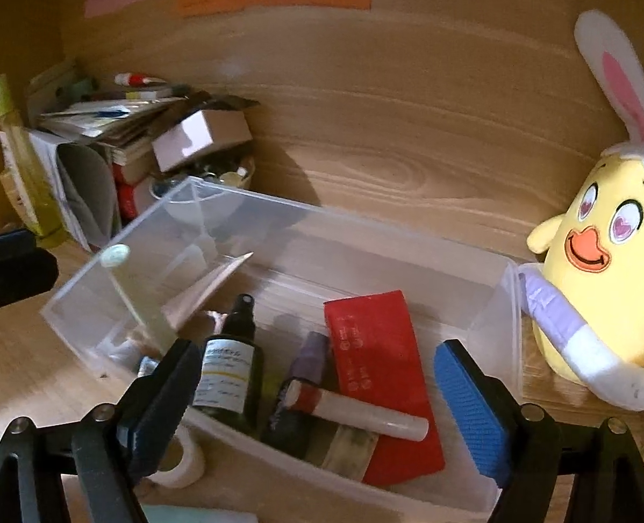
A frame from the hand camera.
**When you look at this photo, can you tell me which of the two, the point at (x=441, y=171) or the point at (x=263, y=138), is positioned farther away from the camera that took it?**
the point at (x=263, y=138)

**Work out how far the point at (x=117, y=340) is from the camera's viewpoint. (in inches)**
about 8.1 inches

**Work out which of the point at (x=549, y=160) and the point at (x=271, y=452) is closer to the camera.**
the point at (x=271, y=452)

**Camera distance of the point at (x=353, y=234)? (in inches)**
about 8.8 inches

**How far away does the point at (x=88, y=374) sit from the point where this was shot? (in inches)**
about 7.8 inches

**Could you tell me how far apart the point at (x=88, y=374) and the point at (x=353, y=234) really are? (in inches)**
about 9.0 inches

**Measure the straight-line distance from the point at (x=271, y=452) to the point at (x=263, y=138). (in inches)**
about 11.7 inches

